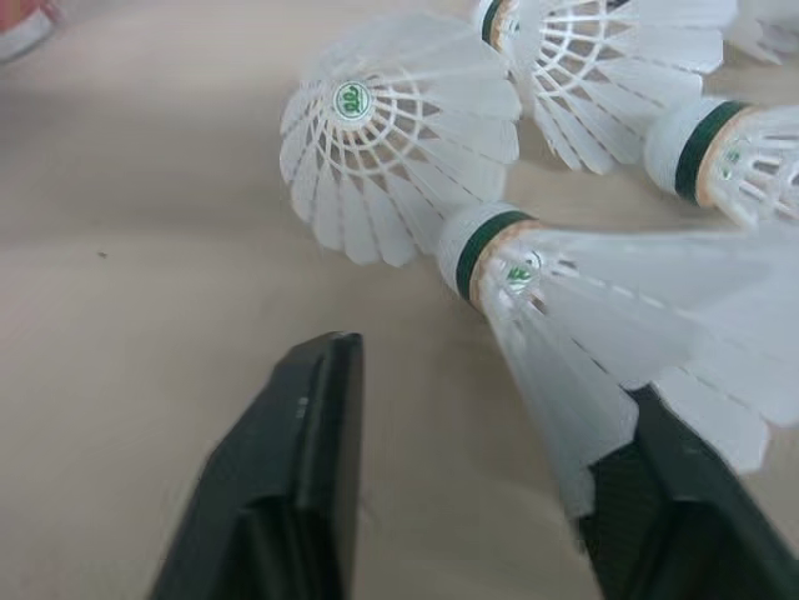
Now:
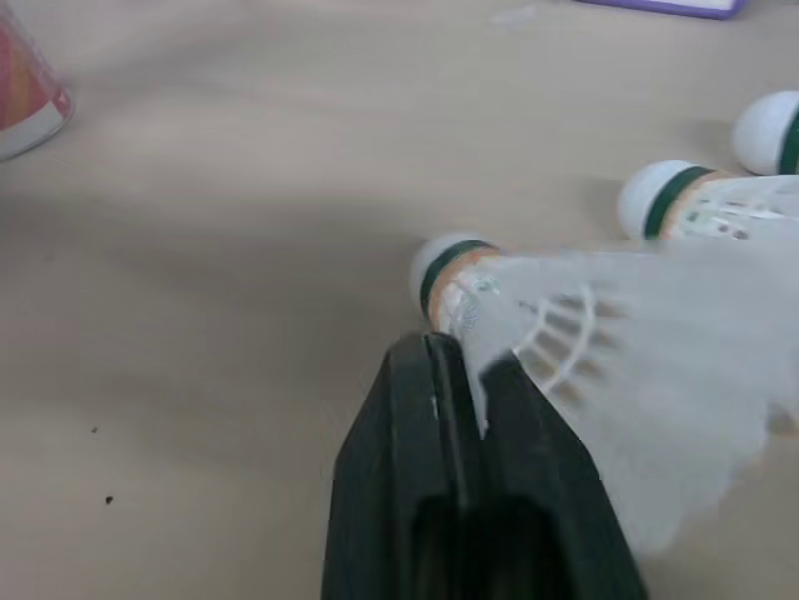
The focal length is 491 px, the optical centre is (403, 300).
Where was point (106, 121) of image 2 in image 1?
[87, 25]
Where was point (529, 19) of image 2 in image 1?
out of view
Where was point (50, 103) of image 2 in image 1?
[39, 9]
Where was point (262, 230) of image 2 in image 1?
[210, 90]
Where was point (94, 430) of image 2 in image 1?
[89, 224]
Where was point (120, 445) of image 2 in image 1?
[107, 230]
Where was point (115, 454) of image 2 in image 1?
[104, 235]
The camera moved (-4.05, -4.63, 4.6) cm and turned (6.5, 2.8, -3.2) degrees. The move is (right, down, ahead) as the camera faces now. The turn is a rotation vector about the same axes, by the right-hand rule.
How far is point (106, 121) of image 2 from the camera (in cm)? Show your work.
Match in image 1: (87, 25)
Lens distortion: small
With the camera's turn undone = (87, 25) rotated by (-6.5, -2.8, 3.2) degrees = (86, 70)
Disparity in y = 70 - 121 = -51 px
Pixels from centre = 70 - 300 = -230 px
Depth = (focal length × move down - pixels from centre × move ahead) / disparity = (491 × (-4.63) - (-230) × 4.6) / (-51) = (-2273.33 - (-1058)) / (-51) = -1215.33 / (-51) = 23.8 cm
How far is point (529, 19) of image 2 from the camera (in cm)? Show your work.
Match in image 1: out of view, so can't triangulate
Depth by eye ≈ 26.0 cm
